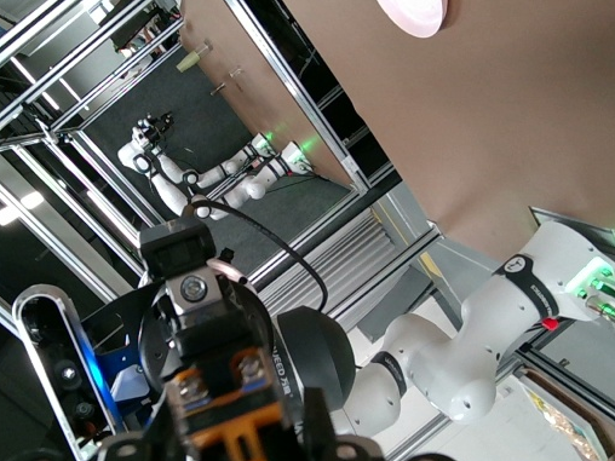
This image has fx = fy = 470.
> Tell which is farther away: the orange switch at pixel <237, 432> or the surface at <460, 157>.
surface at <460, 157>
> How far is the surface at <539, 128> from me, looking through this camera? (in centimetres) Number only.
74.9
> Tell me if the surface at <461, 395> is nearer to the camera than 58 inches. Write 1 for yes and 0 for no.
1
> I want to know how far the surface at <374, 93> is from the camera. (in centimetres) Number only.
119.7
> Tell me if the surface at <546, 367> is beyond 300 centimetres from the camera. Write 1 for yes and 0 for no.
0
